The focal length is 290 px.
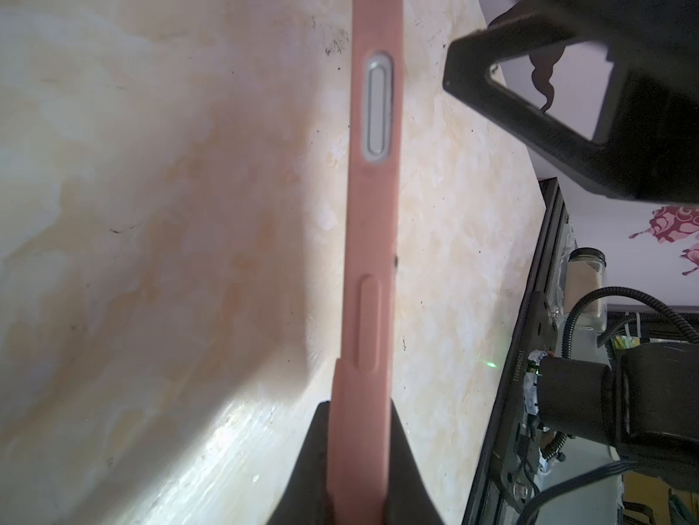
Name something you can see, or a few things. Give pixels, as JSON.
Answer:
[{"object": "phone case", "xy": [373, 228]}]

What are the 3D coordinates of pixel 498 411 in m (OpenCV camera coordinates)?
(0.133, 0.123, 0.266)

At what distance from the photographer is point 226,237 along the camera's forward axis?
0.396 ft

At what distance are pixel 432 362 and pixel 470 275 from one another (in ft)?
0.28

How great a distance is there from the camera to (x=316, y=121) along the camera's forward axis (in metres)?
0.15

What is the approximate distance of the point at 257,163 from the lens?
0.432ft

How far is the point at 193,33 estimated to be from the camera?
0.383 feet

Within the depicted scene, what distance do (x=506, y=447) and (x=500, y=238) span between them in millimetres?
179

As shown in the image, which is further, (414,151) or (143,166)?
(414,151)

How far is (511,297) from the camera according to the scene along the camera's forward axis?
310 millimetres

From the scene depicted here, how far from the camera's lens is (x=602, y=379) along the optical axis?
0.25 m

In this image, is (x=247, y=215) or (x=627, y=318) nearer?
(x=247, y=215)

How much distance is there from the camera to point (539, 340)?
0.32 m

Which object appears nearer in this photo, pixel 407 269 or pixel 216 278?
pixel 216 278

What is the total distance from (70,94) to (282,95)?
0.264ft

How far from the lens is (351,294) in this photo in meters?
0.06

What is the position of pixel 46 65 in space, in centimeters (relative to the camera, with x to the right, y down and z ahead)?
(-9.3, -5.7, 8.8)

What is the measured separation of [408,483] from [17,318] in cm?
11.0
